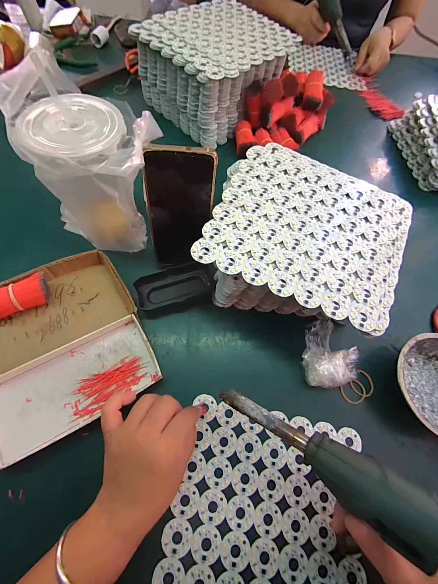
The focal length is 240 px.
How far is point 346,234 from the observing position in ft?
1.014

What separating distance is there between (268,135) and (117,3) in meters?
1.604

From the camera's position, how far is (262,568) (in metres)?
0.245

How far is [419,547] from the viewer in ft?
0.484

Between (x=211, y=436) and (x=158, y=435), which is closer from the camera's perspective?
(x=158, y=435)

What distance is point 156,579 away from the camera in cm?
23.4

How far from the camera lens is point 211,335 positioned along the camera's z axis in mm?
343

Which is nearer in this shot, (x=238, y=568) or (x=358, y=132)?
(x=238, y=568)

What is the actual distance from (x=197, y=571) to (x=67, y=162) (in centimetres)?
42.0

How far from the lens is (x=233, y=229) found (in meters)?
0.292

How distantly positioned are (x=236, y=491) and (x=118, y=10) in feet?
6.950

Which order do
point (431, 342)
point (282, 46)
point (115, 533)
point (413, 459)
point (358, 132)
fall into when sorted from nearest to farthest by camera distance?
point (115, 533) → point (413, 459) → point (431, 342) → point (282, 46) → point (358, 132)

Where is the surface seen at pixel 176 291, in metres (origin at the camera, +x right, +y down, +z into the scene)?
(-0.064, -0.001, 0.365)

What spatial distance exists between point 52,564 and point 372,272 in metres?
0.405

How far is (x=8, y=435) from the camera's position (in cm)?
26.8

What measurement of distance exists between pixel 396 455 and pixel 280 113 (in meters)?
0.600

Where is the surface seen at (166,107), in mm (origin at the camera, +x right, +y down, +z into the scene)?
(-109, -384, 508)

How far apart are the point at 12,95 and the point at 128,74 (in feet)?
1.479

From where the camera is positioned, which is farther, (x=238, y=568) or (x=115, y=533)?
(x=238, y=568)

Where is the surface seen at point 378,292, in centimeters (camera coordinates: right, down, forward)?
(18.1, 0.1, 27.8)

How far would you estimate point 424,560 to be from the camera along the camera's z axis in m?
0.148

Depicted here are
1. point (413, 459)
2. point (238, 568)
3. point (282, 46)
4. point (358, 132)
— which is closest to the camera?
point (238, 568)

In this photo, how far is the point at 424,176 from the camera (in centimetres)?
51.1
